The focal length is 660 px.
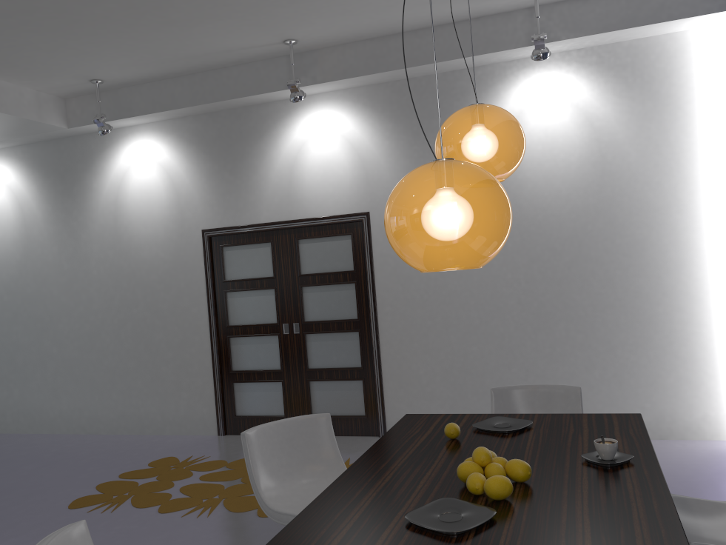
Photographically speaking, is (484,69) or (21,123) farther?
(21,123)

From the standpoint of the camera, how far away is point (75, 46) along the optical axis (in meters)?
5.22

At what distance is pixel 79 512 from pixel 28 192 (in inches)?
159

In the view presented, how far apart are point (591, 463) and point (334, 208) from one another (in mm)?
4056

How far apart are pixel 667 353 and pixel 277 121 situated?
396 centimetres

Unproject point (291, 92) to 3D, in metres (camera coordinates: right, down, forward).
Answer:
(-0.60, -1.52, 5.53)

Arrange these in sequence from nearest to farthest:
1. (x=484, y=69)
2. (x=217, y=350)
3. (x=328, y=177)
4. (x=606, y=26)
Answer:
(x=606, y=26), (x=484, y=69), (x=328, y=177), (x=217, y=350)

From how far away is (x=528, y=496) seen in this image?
2.10 m

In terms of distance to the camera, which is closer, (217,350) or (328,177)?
(328,177)

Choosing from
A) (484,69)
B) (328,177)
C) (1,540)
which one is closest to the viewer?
(1,540)

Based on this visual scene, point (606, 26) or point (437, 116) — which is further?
point (437, 116)

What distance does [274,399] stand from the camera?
6.38 metres

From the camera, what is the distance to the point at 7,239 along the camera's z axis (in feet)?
24.0

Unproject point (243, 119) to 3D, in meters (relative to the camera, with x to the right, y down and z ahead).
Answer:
(-1.16, -1.48, 6.35)

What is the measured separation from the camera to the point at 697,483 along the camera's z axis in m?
4.25

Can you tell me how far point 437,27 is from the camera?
214 inches

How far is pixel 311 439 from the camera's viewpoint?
3416 mm

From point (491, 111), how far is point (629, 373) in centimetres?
358

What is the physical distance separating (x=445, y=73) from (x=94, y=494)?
14.6ft

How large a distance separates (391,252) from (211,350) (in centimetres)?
210

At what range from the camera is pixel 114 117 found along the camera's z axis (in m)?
6.46

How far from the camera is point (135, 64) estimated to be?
576 centimetres

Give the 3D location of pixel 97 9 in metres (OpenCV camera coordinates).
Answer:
(-1.86, -1.84, 4.58)
